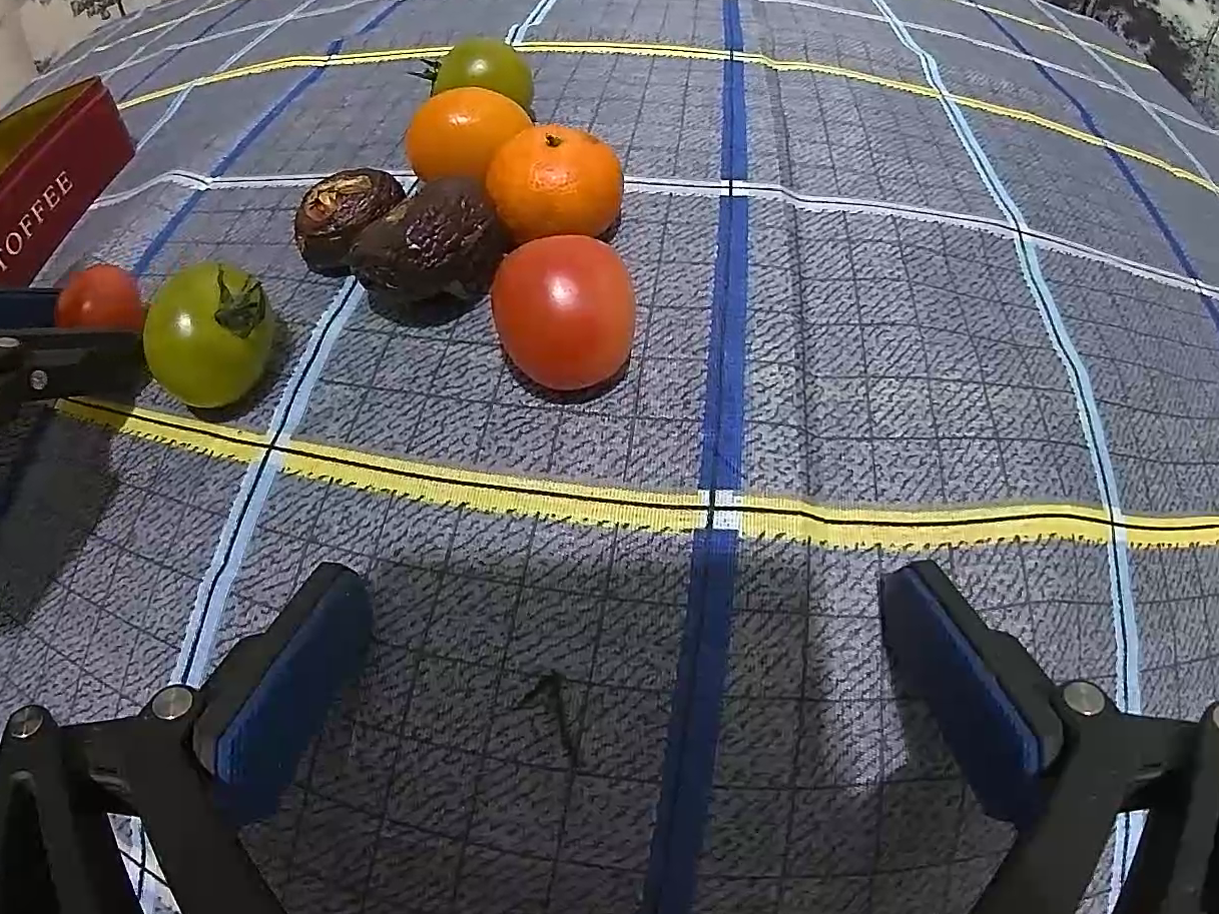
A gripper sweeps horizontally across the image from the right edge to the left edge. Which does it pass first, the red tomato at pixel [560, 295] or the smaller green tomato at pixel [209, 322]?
The red tomato
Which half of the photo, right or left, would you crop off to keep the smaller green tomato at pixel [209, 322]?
Right
